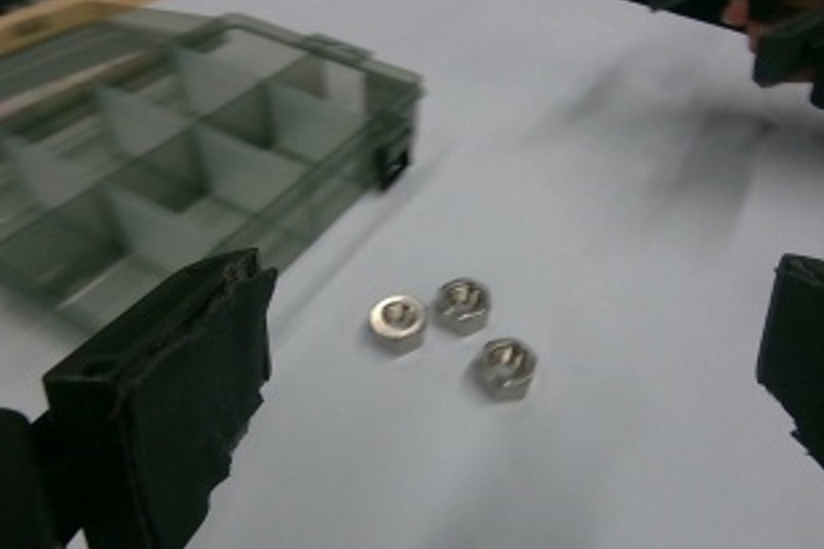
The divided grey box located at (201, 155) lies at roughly 26.5cm from the camera.
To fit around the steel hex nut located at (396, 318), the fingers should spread 2.2cm.
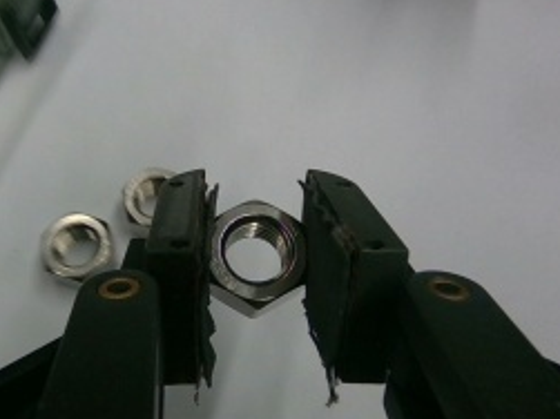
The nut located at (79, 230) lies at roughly 15.5cm from the camera.
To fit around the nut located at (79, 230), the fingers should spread 2.0cm.
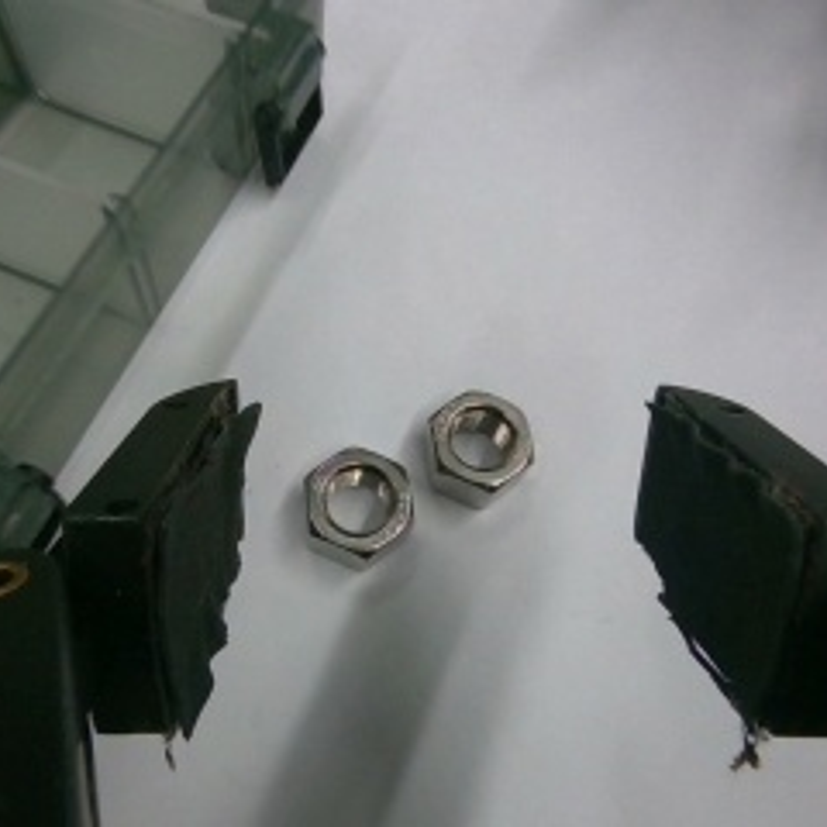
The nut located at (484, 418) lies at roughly 16.0cm from the camera.
